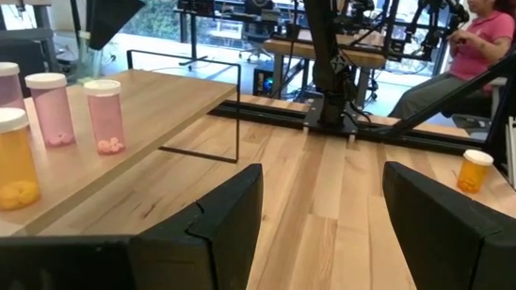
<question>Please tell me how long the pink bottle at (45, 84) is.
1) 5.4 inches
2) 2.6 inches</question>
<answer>2</answer>
